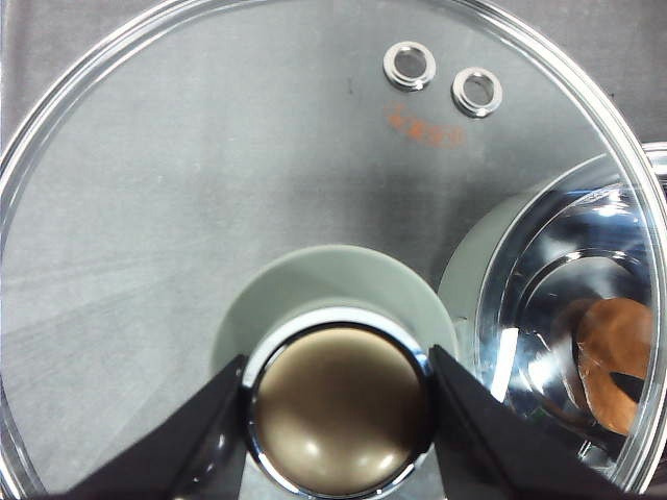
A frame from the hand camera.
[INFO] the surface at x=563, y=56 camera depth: 0.183 m
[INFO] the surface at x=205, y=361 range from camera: 0.411 m
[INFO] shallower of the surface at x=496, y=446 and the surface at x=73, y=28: the surface at x=496, y=446
